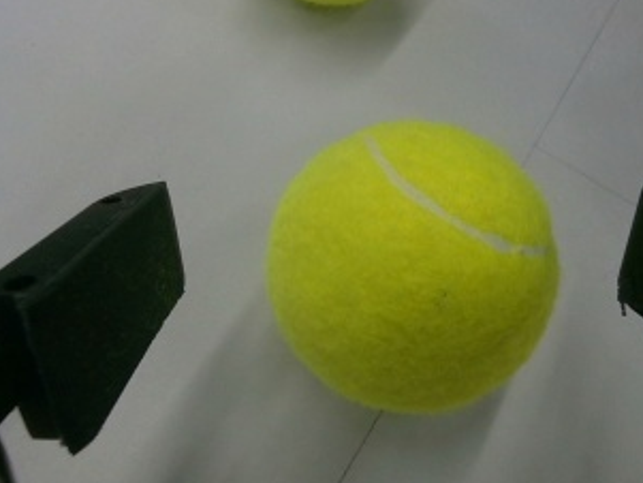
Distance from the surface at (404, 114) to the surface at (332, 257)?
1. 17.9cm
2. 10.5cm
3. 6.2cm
2
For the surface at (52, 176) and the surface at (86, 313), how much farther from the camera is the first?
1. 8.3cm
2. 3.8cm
1
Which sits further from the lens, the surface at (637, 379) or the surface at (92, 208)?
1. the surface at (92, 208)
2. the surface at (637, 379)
2
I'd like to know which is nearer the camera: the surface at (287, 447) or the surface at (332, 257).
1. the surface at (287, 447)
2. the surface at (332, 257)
2
